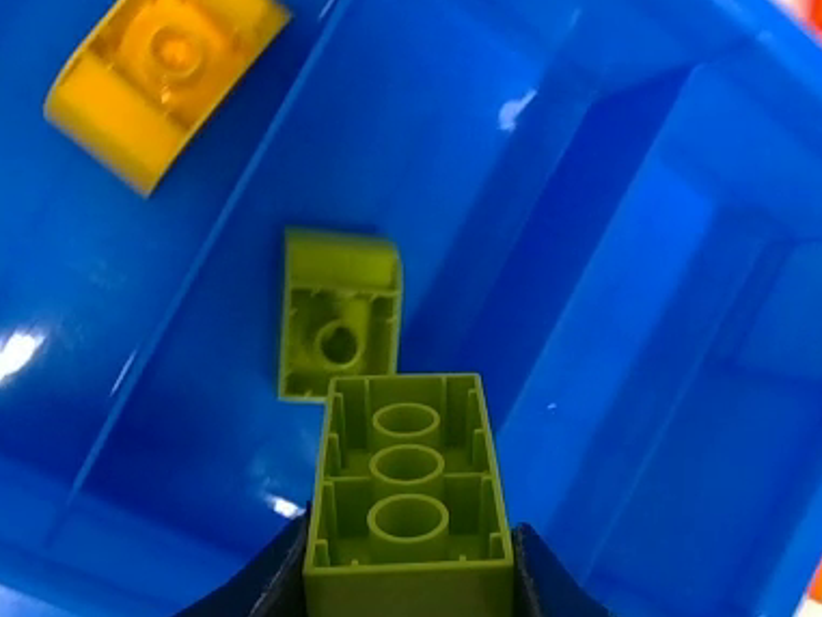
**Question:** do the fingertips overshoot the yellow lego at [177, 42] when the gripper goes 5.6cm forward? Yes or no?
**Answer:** No.

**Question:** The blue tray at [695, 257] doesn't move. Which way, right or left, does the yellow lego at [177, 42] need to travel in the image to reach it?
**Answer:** Right.

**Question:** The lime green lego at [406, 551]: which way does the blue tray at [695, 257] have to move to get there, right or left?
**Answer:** Left.

